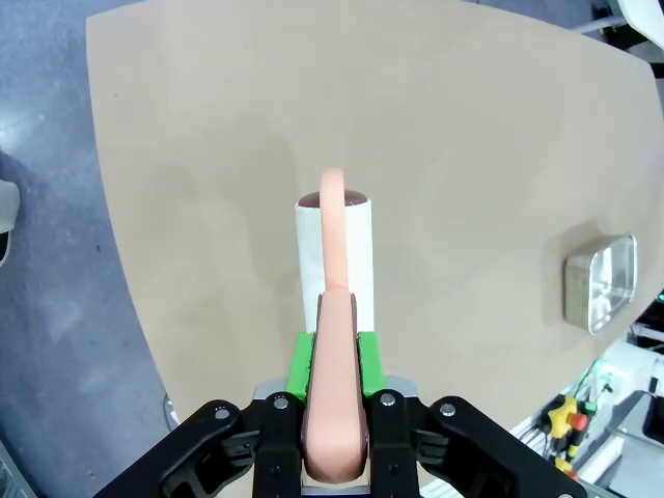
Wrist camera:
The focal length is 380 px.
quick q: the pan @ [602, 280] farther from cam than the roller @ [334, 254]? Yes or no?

yes

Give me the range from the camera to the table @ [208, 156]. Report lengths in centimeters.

Around 28.6 centimeters.

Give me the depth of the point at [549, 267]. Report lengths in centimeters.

The point at [549, 267] sits about 46.7 centimeters away.

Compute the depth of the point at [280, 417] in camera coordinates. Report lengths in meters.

About 0.101 meters from the camera.

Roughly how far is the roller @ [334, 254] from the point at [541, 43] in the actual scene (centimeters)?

Roughly 51.3 centimeters in a straight line.

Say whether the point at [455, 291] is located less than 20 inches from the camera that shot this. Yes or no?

yes

